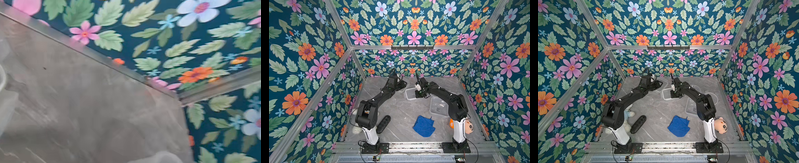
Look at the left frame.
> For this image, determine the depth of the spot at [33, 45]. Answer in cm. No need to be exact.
33 cm.
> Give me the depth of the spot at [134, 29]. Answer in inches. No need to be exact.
18 in.
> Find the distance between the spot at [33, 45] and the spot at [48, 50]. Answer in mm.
28 mm.
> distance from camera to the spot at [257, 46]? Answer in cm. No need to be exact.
62 cm.
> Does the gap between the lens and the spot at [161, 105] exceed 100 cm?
Nope.
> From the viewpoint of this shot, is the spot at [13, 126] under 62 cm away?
Yep.
